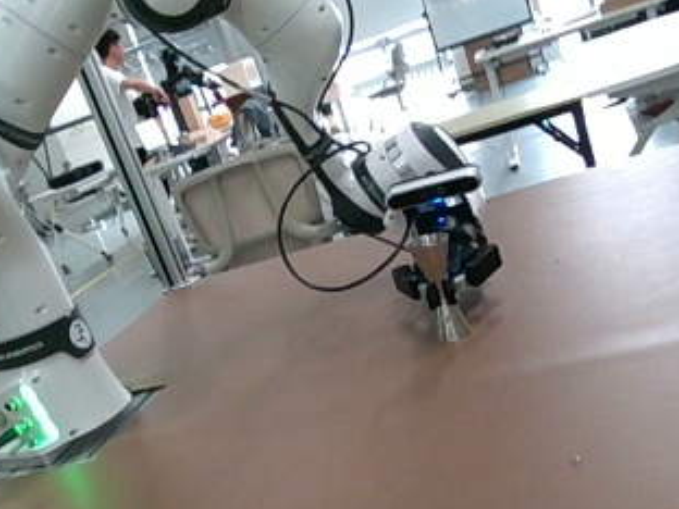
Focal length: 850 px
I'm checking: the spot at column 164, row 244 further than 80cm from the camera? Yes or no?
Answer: Yes
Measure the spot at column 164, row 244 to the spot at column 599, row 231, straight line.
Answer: About 90.6cm
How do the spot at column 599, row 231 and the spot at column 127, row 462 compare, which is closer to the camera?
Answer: The spot at column 127, row 462
